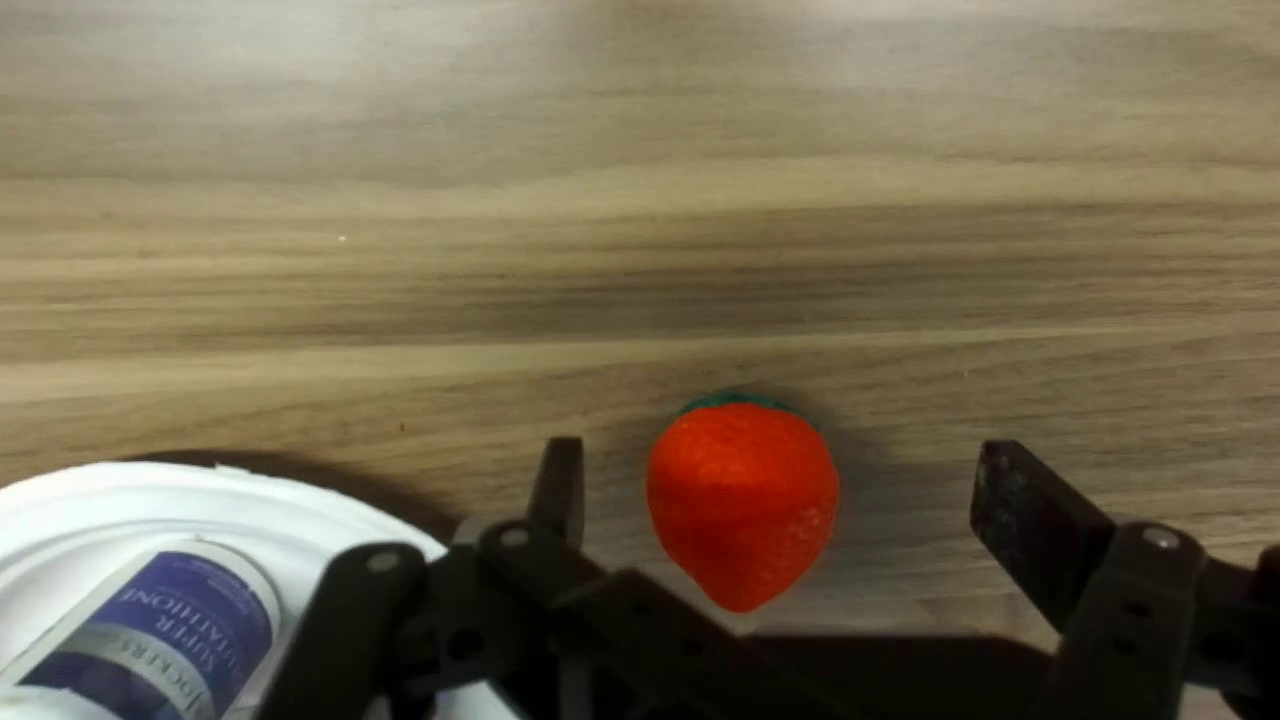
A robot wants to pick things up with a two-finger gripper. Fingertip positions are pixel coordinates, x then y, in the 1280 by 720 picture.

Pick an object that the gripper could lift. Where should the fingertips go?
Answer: [[608, 500], [868, 435]]

